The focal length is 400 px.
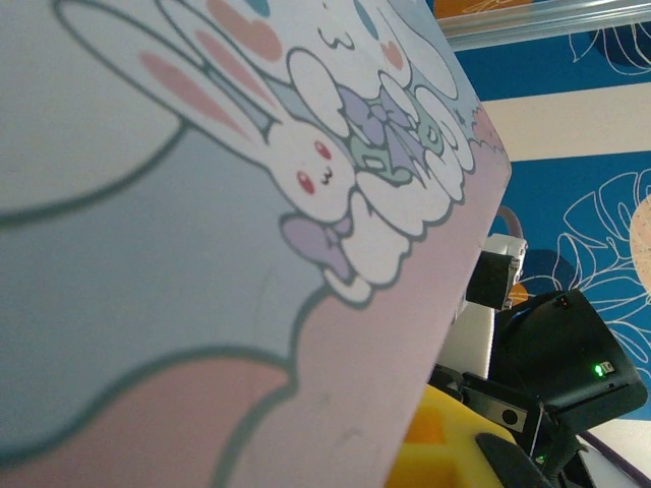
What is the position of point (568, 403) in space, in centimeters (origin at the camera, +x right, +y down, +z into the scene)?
(13.7, 9.0, 22.4)

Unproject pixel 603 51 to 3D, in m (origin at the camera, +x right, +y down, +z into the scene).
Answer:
(0.499, -0.345, 0.711)

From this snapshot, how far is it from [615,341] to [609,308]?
0.510 m

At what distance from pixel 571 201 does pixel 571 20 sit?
334mm

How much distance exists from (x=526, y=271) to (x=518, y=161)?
7.54 inches

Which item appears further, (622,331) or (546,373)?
(622,331)

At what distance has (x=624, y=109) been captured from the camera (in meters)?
0.689

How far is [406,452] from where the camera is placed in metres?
0.058

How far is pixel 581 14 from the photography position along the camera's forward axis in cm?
70.5

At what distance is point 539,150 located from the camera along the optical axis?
2.257 ft

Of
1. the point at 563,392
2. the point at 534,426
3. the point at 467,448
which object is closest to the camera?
the point at 467,448

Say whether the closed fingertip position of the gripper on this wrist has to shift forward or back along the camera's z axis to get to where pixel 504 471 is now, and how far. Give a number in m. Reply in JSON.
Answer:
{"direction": "back", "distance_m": 0.040}

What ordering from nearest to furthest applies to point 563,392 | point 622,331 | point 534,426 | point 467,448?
point 467,448
point 534,426
point 563,392
point 622,331

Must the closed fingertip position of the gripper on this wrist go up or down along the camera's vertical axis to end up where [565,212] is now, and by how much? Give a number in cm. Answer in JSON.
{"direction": "up", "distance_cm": 8.5}

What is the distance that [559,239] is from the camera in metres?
0.658

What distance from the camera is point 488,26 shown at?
27.75 inches

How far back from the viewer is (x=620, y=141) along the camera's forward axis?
0.678 metres

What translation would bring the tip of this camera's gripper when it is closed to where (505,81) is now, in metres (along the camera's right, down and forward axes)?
(0.320, -0.325, 0.620)

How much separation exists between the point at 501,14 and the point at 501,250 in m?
0.691

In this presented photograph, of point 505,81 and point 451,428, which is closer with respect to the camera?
point 451,428

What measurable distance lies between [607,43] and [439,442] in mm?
903

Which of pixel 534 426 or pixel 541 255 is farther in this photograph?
pixel 541 255

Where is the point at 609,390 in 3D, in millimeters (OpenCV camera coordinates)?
(157, 81, 218)

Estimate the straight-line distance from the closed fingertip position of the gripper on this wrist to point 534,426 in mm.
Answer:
123

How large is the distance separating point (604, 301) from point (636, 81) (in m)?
0.394

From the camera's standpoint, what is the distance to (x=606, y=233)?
0.644 m

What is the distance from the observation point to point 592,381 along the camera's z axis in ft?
0.717
